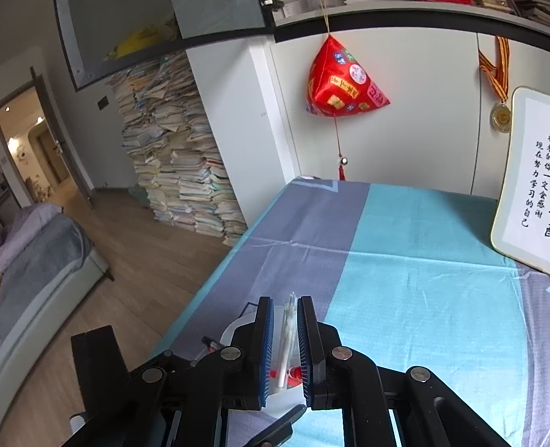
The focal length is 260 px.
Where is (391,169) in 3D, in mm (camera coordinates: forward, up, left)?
(625, 148, -308)

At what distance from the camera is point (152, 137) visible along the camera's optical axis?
1.13 metres

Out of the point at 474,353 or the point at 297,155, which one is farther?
the point at 297,155

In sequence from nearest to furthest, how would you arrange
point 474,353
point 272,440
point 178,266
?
1. point 272,440
2. point 474,353
3. point 178,266

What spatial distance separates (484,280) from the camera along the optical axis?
0.772ft

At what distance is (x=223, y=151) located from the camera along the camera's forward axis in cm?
82.0

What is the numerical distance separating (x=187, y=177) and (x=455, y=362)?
1223 millimetres

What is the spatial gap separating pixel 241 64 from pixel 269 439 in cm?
72.8

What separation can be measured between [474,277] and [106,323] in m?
1.40

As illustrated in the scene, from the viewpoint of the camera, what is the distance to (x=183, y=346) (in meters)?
0.28

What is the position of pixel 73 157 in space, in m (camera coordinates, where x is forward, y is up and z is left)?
(2.691, 0.959, 2.825)

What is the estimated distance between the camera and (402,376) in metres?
0.06

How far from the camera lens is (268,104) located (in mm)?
642

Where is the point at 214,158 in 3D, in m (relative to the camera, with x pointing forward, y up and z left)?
(1.014, 0.267, 0.247)

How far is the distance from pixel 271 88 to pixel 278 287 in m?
0.55

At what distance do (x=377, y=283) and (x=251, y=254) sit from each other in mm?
188

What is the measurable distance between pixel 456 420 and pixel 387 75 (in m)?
0.62

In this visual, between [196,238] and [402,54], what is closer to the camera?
[402,54]

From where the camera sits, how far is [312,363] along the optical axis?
6.9 centimetres

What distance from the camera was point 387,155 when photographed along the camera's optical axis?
60.8 cm

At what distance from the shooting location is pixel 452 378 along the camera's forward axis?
0.17 metres

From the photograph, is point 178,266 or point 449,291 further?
point 178,266

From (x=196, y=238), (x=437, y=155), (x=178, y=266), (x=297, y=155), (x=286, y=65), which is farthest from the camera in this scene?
(x=196, y=238)
